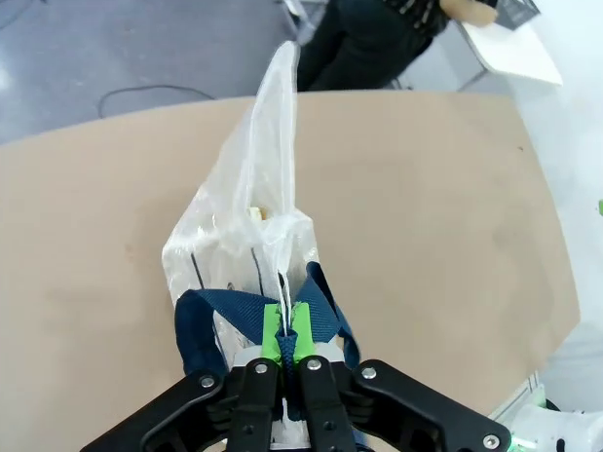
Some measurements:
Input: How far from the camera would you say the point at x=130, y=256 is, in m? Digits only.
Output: 0.375
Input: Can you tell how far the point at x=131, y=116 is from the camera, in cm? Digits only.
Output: 41.4
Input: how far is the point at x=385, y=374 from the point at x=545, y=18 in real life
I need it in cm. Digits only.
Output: 161.3
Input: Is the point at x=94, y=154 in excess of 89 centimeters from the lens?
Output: Nope.
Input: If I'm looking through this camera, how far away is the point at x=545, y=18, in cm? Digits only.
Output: 101.4
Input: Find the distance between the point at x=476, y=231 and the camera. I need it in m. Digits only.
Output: 0.581
